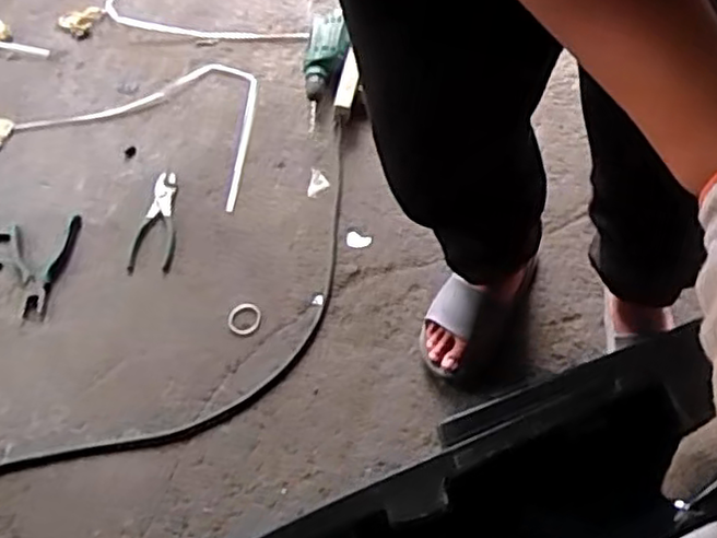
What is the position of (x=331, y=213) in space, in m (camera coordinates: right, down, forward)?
(-0.033, -0.098, 1.283)

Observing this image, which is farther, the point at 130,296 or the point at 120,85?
the point at 120,85

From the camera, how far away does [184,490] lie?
1152 millimetres

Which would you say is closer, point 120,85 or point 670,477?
point 670,477

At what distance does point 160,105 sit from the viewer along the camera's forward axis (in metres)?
1.468

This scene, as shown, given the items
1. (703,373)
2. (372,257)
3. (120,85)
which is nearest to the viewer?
(703,373)

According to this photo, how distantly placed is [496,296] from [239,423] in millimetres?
438

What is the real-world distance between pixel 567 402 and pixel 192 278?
0.985m

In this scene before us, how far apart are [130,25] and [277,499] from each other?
1016 millimetres

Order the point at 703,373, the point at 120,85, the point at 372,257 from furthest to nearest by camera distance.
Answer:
the point at 120,85, the point at 372,257, the point at 703,373

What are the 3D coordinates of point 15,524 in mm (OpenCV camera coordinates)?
(-492, 378, 1215)

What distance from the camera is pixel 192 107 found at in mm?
1444

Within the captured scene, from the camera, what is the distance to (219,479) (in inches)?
44.95

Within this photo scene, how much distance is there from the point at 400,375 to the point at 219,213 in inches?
17.52

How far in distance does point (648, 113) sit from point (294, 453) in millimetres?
909

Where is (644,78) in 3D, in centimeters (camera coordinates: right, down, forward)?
(13.4, -8.8, 31.5)

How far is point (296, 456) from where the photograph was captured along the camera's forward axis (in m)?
1.131

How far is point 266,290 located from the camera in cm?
124.1

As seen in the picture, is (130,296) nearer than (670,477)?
No

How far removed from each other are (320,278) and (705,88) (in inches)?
37.87

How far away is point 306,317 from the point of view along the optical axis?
121.3 centimetres

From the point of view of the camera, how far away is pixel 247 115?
141.9 cm

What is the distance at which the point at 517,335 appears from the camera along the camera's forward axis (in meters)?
1.127
